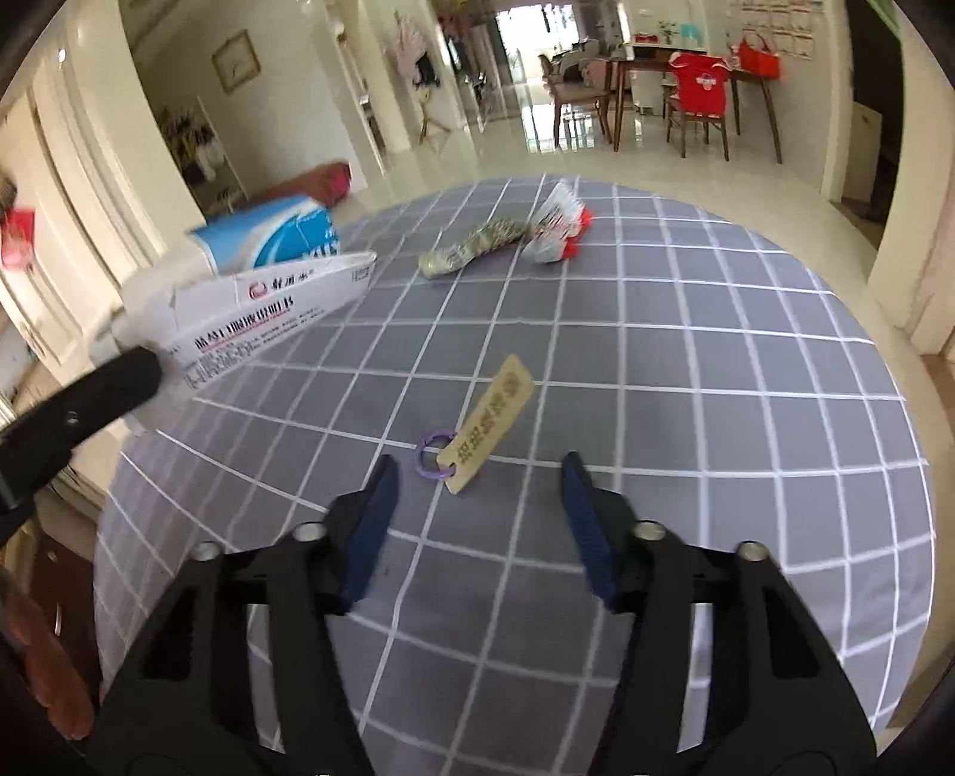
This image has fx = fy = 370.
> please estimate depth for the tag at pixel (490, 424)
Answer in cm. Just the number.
12
